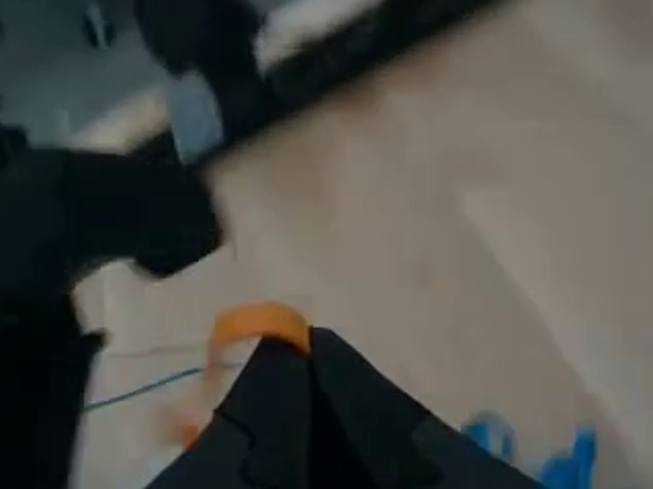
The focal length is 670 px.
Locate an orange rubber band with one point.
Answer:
(258, 330)

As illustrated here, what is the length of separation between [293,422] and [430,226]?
420 mm

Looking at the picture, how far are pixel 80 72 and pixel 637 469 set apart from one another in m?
2.641

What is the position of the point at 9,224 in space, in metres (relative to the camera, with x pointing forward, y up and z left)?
(0.136, 0.004, 0.068)

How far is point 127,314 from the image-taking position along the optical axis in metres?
0.554

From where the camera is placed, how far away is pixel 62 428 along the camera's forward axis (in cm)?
18.7

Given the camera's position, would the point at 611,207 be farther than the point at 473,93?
No

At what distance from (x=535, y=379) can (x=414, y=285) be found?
0.103 m

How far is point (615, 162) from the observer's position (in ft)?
1.494

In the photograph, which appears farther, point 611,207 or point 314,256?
point 314,256

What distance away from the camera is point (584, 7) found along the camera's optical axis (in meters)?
0.556

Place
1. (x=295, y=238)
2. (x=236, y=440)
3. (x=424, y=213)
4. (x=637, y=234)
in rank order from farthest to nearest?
(x=295, y=238)
(x=424, y=213)
(x=637, y=234)
(x=236, y=440)

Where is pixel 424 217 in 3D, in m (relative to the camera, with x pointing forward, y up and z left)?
(0.489, 0.019, -0.069)

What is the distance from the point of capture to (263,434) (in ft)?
0.226

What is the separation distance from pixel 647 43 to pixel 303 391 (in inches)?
20.12

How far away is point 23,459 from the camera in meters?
0.178

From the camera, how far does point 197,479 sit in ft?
0.196

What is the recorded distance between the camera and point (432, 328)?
434 mm
